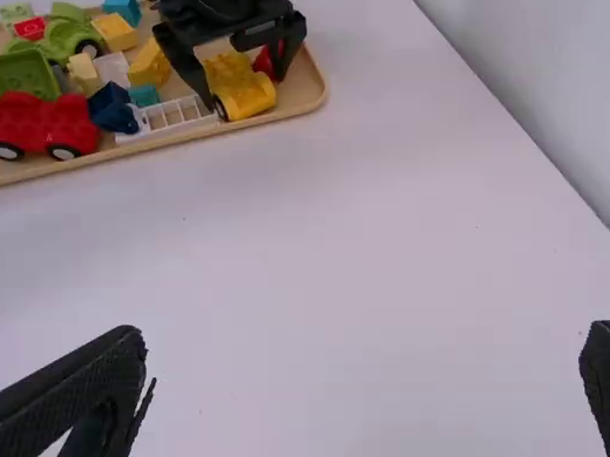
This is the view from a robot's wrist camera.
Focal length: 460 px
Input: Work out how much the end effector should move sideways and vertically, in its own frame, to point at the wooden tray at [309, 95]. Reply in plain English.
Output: Shift 6.2 centimetres left and 6.2 centimetres down.
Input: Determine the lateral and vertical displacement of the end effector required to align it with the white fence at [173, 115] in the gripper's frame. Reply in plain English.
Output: Move 19.1 centimetres left and 6.6 centimetres down.
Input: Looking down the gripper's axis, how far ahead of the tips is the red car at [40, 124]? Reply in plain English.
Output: Roughly 32.3 centimetres.
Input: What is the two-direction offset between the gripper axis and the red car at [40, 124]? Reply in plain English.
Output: It's 29.6 centimetres left and 6.1 centimetres down in the gripper's frame.
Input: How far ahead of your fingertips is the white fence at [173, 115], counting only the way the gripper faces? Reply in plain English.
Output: Roughly 36.5 centimetres.
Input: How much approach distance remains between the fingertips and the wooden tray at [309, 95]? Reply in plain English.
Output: Looks like 42.2 centimetres.
